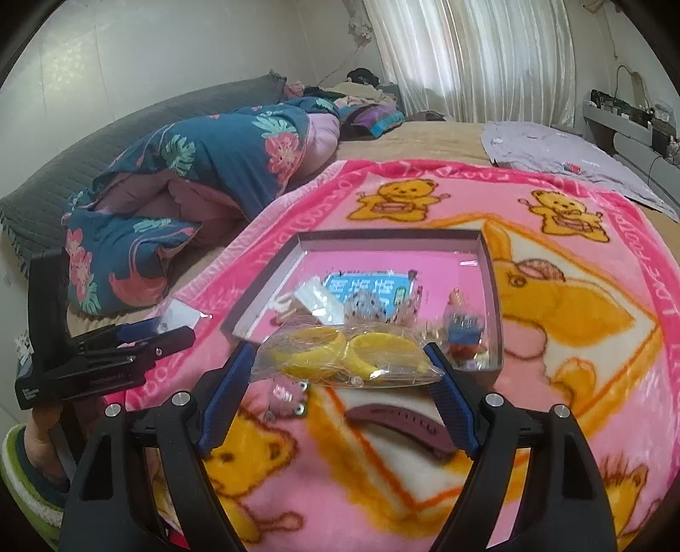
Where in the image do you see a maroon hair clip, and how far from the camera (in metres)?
(395, 420), 0.180 metres

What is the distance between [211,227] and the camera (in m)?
0.607

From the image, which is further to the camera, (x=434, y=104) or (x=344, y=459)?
(x=434, y=104)

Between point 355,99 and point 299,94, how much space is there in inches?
17.94

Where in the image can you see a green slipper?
(25, 467)

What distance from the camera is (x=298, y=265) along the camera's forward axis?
42.7 cm

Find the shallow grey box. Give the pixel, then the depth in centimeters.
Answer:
(382, 236), 39.4 centimeters

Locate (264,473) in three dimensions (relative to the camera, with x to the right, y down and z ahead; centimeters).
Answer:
(-6.4, 17.0, 17.5)

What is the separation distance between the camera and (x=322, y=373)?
0.333 feet

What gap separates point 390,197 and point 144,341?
52.8 cm

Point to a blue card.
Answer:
[369,291]

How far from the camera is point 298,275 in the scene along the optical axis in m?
0.403

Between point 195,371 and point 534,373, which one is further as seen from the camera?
point 195,371

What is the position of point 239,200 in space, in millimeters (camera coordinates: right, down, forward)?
(-219, -174, 533)

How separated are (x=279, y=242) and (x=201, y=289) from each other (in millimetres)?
181

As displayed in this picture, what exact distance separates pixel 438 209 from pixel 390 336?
0.422m

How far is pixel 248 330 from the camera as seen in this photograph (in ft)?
1.086

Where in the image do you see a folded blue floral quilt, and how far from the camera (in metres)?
[191,169], 0.458 metres

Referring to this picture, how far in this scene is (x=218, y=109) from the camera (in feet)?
4.148

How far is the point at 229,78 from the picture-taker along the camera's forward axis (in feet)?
4.684

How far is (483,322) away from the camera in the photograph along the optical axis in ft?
0.640

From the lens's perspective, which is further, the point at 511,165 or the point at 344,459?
the point at 511,165
